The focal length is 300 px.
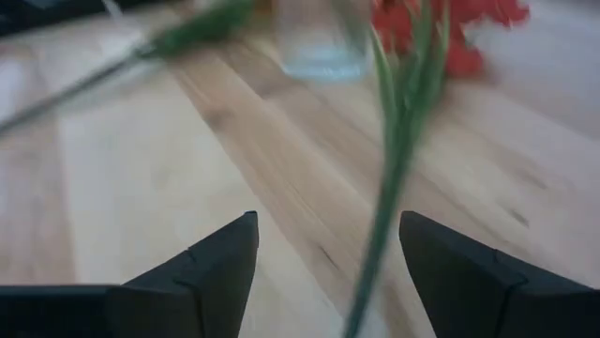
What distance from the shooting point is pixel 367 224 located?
14.2 cm

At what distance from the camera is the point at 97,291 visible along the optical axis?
0.035 meters

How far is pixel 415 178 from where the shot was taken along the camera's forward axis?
15.9 centimetres

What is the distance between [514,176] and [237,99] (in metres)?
0.178

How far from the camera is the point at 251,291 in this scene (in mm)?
124

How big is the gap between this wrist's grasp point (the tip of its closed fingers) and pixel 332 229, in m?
0.034

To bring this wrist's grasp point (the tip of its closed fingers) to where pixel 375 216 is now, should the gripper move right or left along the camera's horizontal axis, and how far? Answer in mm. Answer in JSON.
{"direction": "right", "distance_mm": 25}

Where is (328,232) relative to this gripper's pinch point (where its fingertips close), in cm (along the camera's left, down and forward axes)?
(-0.2, 1.0, 3.2)

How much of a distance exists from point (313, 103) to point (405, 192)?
9.2cm

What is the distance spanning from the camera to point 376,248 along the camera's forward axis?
134 mm

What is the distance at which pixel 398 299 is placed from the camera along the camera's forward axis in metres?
0.118

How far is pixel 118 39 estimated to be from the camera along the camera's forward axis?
311 millimetres

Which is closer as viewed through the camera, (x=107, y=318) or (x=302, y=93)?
(x=107, y=318)

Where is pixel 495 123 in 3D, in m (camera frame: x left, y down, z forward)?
(-0.119, -0.029, 0.185)

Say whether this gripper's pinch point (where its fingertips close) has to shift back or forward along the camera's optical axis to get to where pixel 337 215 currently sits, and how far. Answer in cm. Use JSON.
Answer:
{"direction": "forward", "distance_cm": 3.8}

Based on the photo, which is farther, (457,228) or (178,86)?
(178,86)

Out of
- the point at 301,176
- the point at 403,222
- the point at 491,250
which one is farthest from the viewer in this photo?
the point at 301,176

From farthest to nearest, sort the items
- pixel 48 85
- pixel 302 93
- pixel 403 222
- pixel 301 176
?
pixel 48 85, pixel 302 93, pixel 301 176, pixel 403 222

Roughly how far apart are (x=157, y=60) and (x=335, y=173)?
0.205m

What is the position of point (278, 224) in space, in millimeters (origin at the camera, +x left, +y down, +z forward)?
(10, 26, 145)

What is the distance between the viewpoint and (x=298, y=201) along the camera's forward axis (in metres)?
0.154

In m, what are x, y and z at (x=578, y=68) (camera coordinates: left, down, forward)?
(-0.203, -0.075, 0.220)

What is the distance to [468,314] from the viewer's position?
70 millimetres

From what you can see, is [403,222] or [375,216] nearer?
[403,222]

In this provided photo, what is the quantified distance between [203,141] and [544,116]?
0.212m

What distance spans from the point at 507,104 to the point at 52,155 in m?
0.295

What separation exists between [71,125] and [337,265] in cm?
20.9
